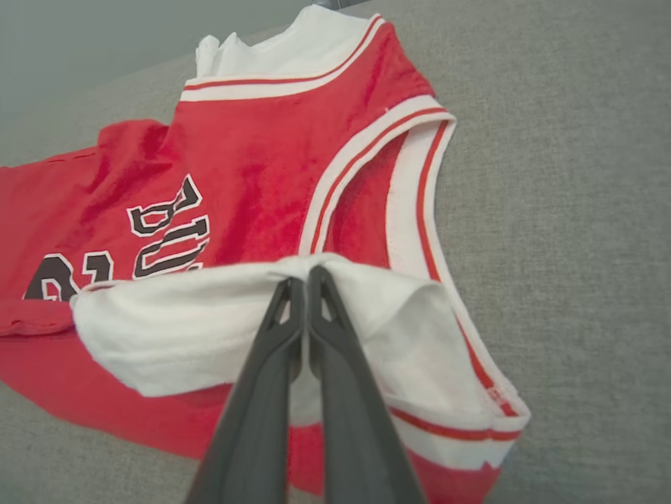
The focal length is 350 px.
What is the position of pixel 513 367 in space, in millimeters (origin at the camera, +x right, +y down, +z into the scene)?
(65, 42, 135)

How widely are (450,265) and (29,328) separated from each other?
22.2 centimetres

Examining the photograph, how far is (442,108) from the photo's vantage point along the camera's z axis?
0.604ft

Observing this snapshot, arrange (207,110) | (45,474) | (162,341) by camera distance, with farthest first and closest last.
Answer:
1. (207,110)
2. (45,474)
3. (162,341)

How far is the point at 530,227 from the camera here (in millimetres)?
155

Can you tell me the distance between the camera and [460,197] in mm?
168

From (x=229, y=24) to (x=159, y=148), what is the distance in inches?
19.07

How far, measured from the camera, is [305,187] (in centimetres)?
18.3

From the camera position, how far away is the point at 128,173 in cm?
22.1

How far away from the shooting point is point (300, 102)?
21.4 cm

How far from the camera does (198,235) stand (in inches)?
7.19

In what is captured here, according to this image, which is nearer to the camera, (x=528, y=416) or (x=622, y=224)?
(x=528, y=416)

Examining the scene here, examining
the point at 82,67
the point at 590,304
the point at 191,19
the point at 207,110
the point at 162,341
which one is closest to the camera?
the point at 162,341

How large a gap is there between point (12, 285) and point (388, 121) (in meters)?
0.278

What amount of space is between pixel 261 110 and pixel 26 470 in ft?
0.822

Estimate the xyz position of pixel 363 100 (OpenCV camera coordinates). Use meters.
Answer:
(0.015, -0.082, 0.190)

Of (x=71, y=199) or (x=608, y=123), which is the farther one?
(x=71, y=199)

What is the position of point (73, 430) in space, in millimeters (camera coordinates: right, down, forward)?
(-140, 96, 166)

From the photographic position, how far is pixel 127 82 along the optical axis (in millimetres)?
324

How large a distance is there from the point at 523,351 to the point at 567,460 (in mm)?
36

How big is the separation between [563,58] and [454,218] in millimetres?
113

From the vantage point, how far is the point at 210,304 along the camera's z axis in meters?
0.111

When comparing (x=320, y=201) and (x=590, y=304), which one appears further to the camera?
(x=320, y=201)
